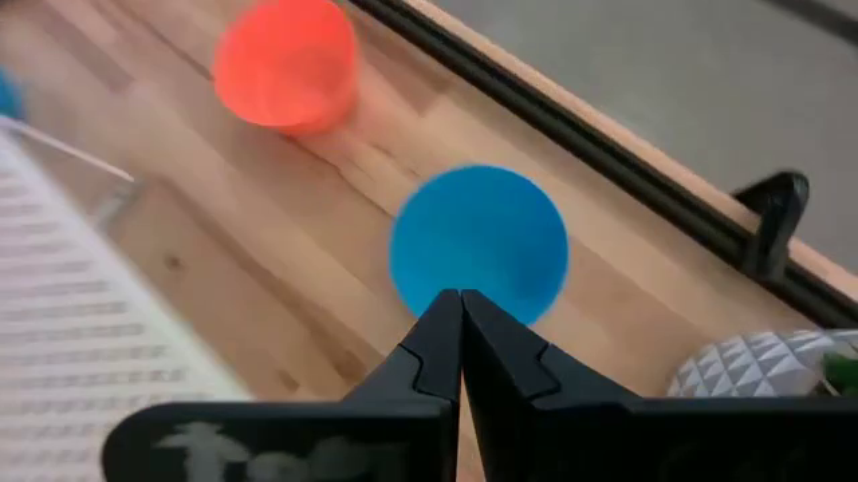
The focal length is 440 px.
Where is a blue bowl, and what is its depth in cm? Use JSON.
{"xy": [480, 241], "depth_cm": 33.4}
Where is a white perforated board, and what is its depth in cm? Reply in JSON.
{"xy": [102, 356], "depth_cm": 21.1}
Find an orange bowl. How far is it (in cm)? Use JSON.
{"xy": [287, 52], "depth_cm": 38.6}
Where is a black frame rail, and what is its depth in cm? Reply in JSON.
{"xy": [728, 240], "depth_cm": 30.3}
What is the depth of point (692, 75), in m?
1.218
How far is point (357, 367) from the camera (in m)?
0.327
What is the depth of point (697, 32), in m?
1.244
